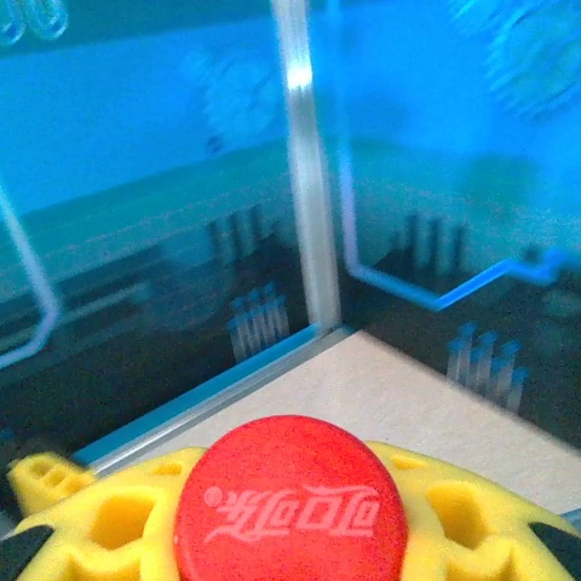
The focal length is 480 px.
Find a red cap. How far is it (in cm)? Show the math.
Pixel: (288, 501)
Endpoints: (180, 498), (400, 498)
Size in the image = 400 - 180 = 220 px
Real size ≈ 3.1 cm
Distance from the camera = focal length · real size / size in the image = 480 · 3.1 / 220 = 6.8 cm
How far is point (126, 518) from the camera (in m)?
0.07
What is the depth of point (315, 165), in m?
0.89
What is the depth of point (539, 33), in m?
0.51
